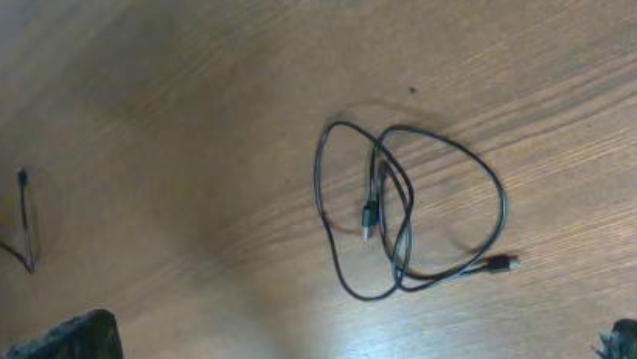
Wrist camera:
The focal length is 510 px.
the surface at x=132, y=226 compared to the surface at x=372, y=348, nearer ... The surface at x=372, y=348.
camera range to the surface at x=69, y=187 ... 59.9 cm.
the surface at x=115, y=117 z-depth ... 53.3 cm.
the surface at x=564, y=243 depth estimate ... 34.0 cm.
